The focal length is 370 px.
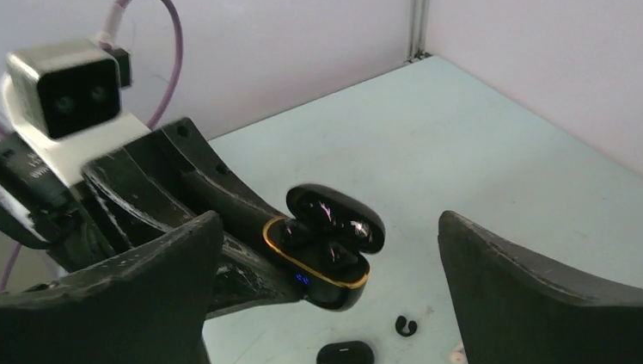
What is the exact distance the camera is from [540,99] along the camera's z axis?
0.700 m

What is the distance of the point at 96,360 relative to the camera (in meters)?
0.073

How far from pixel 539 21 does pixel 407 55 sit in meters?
0.382

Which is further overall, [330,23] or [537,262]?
[330,23]

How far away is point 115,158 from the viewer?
0.192m

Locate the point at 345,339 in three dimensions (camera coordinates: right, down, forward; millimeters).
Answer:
(30, 194, 458)

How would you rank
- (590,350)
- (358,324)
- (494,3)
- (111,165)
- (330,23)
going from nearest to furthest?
1. (590,350)
2. (111,165)
3. (358,324)
4. (494,3)
5. (330,23)

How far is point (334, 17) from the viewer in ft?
2.658

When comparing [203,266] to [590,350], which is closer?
[590,350]

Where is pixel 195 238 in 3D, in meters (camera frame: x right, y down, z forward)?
(-0.041, 0.018, 0.122)

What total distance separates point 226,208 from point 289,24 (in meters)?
0.667

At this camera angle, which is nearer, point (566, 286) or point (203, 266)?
point (566, 286)

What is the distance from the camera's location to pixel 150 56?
2.236 ft

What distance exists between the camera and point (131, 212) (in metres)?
0.182

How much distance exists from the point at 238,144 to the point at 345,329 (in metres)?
0.423

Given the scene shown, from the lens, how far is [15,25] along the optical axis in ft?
1.849

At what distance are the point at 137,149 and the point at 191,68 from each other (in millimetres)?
586

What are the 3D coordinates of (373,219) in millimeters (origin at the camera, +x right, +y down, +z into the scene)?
(24, 17, 171)

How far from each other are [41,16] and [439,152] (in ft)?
2.245

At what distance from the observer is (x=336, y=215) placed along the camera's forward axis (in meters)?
0.174

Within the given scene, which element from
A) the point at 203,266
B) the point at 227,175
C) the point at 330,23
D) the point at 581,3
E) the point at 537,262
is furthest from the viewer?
the point at 330,23

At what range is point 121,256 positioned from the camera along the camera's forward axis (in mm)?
101

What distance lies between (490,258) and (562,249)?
0.511m
